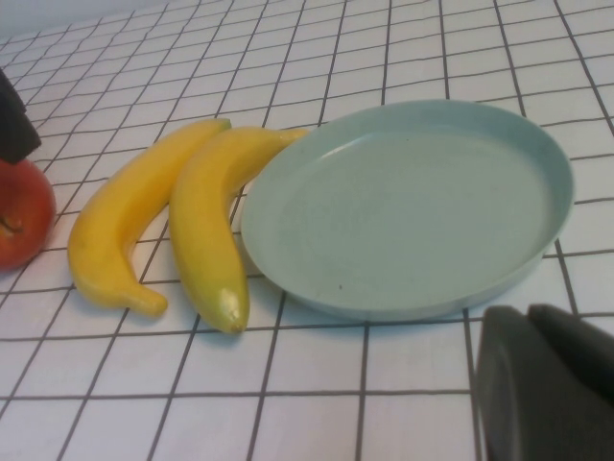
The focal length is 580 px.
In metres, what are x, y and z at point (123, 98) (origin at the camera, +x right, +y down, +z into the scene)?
(-0.175, -0.139, 0.565)

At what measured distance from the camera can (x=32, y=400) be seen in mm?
295

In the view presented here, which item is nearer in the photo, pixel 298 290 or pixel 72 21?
pixel 298 290

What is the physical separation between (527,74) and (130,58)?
1.379ft

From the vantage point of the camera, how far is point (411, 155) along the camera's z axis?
1.193 ft

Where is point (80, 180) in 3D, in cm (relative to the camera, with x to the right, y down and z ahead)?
(-18.1, -5.1, 47.1)

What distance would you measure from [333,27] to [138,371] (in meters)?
0.400

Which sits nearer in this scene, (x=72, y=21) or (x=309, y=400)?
(x=309, y=400)

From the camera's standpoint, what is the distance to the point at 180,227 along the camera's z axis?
1.046ft

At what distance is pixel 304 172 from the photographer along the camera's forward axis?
0.376 metres

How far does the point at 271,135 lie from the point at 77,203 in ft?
0.533

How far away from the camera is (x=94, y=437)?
0.271 meters

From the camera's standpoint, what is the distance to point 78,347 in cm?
31.5

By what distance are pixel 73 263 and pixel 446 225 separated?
20.8 centimetres

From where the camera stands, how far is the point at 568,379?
0.086m

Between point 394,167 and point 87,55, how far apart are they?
47.4cm

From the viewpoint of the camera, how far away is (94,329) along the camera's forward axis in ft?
1.052

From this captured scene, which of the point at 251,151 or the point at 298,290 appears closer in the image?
the point at 298,290

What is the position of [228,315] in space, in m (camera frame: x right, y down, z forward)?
(-0.036, 0.034, 0.276)

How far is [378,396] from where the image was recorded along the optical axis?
9.77 inches

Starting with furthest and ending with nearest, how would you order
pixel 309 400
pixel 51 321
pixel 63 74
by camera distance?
pixel 63 74, pixel 51 321, pixel 309 400

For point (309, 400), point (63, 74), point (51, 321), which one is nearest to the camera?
point (309, 400)

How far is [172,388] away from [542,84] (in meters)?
0.312
